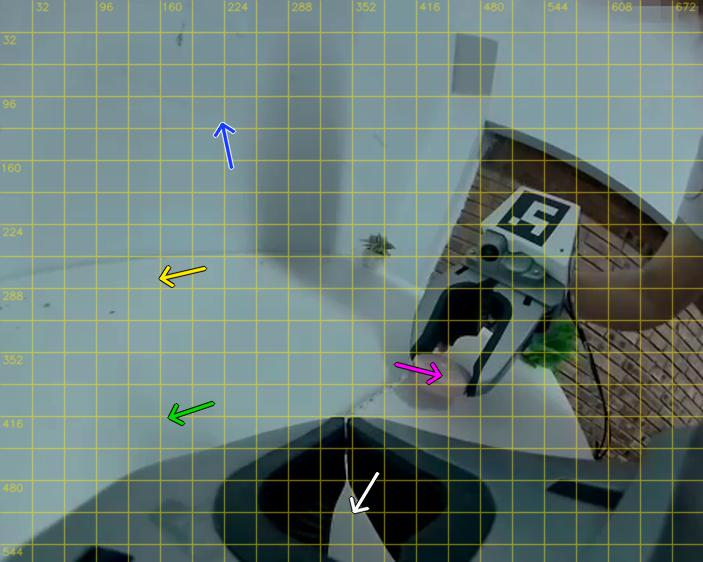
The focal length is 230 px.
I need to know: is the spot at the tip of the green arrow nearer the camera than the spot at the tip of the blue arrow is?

Yes

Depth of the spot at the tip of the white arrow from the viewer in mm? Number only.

86

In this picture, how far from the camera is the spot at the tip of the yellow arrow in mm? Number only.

198

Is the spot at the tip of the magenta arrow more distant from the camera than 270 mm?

No

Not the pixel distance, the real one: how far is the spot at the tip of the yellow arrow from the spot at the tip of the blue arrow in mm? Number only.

198

